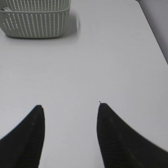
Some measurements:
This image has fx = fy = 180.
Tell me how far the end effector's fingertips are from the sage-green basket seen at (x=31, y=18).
The fingertips are 386 millimeters from the sage-green basket seen at (x=31, y=18).
